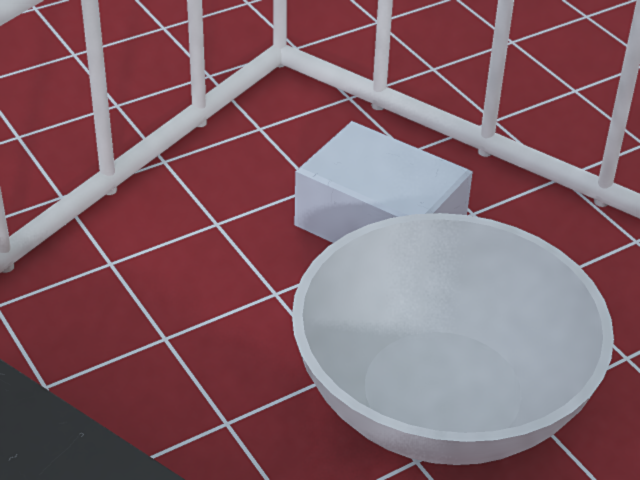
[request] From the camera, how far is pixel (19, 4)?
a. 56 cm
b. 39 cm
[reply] b. 39 cm
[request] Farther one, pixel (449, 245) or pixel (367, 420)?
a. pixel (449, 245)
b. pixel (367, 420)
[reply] a. pixel (449, 245)
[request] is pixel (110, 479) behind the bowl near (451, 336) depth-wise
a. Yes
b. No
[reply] b. No
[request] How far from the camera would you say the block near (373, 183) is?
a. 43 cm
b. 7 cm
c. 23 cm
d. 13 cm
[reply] a. 43 cm
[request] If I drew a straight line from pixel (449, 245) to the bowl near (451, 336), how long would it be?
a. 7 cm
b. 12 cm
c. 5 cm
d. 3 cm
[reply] d. 3 cm
